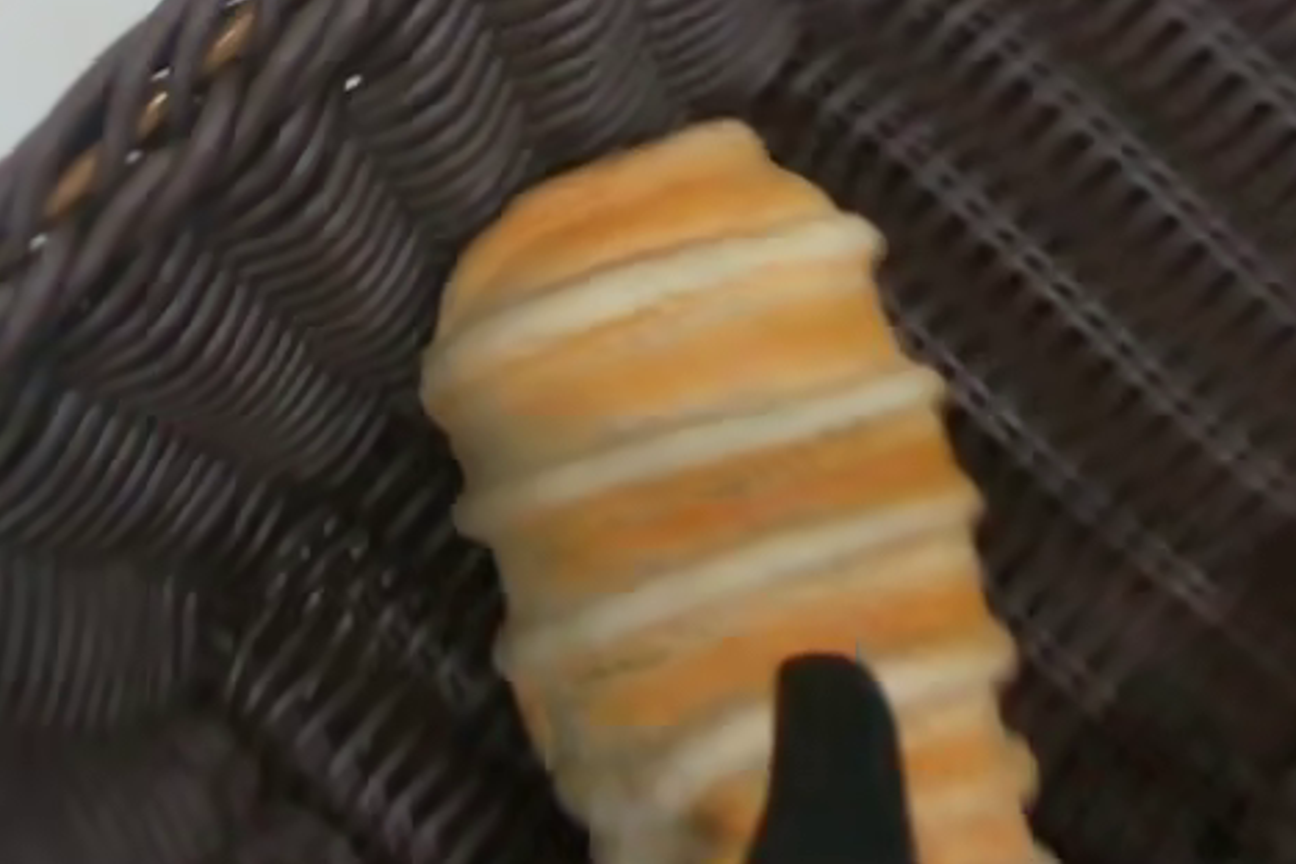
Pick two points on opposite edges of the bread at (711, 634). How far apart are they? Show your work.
Actual size ≈ 6.4 cm
Endpoints: (519, 695), (974, 552)
Size in the image = sqrt((974 - 519)^2 + (695 - 552)^2) = 477 px
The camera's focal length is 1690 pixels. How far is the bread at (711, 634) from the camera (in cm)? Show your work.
Depth = focal length * actual size / size in the image = 1690 * 6.4 / 477 = 22.7 cm
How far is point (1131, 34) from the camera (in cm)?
27.4
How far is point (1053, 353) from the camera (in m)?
0.268
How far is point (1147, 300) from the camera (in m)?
0.269
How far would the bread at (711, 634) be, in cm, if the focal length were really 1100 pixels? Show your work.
Depth = focal length * actual size / size in the image = 1100 * 6.4 / 477 = 14.8 cm
